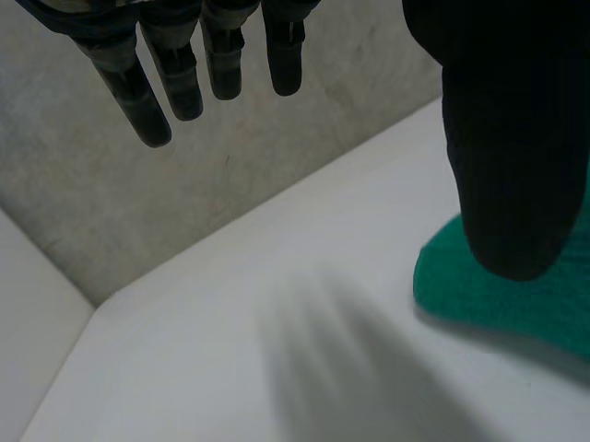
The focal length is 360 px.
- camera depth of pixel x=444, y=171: 41.4 centimeters
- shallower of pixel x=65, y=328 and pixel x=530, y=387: pixel x=530, y=387
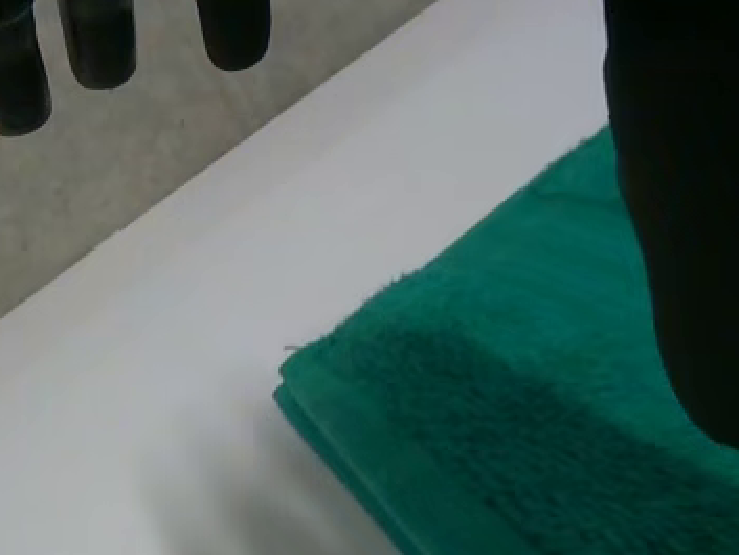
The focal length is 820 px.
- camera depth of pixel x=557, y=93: 38.3 centimeters
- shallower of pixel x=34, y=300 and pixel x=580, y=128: pixel x=580, y=128
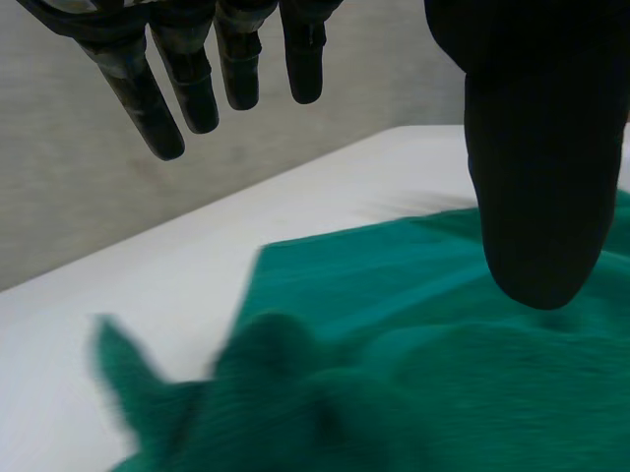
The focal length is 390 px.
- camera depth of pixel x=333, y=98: 87.9 centimeters
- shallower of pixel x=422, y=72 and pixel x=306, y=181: pixel x=306, y=181
